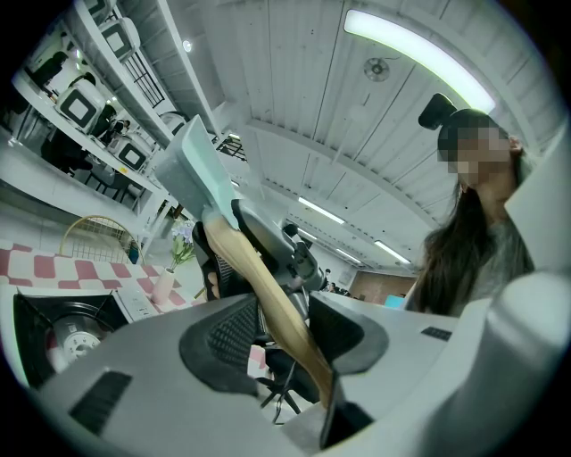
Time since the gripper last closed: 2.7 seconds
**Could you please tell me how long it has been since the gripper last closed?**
2.7 seconds

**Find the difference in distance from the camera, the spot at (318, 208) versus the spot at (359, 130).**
About 1.68 metres.

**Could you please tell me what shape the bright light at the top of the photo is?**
It is a long, narrow strip that looks slightly curved.

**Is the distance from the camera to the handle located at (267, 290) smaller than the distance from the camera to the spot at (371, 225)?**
Yes.

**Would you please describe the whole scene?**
A gripper holds a utensil with a wooden handle and a pale teal head in a large indoor space with a white ceiling. On the left are a stove burner and a pink and white checkered covering, with a wire basket behind. A person in a dark cap stands on the right.

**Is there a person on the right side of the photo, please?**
Yes, a person with long dark hair is on the right side.

